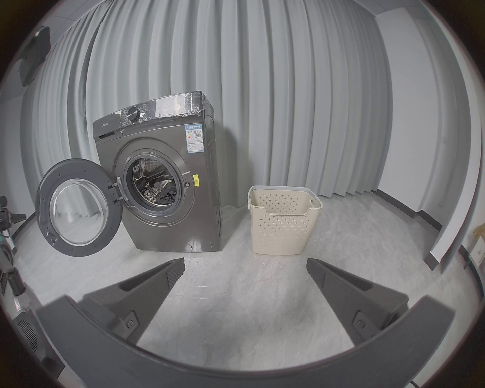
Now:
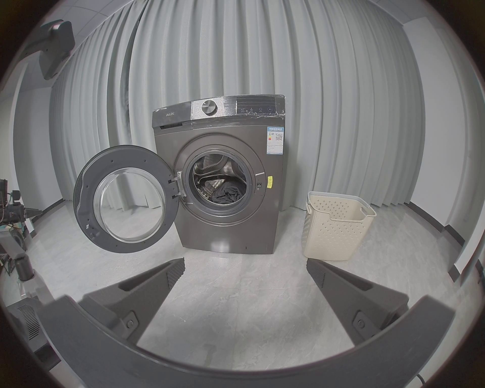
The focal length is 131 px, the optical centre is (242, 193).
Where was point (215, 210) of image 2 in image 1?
[156, 211]
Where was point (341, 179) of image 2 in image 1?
[297, 171]
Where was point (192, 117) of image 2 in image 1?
[121, 125]
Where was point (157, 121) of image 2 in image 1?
[96, 132]
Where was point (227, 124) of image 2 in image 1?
[149, 128]
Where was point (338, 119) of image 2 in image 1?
[289, 110]
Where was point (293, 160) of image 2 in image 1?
[244, 155]
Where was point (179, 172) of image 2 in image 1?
[118, 177]
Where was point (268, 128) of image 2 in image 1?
[186, 127]
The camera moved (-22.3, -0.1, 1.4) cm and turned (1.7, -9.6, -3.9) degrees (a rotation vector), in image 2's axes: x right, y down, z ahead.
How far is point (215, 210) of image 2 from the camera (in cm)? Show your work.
In image 1: (156, 211)
Lens distortion: too large to triangulate
Depth ~ 66.9 cm
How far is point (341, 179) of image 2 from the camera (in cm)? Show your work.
In image 1: (297, 171)
Lens distortion: too large to triangulate
Depth ~ 107.2 cm
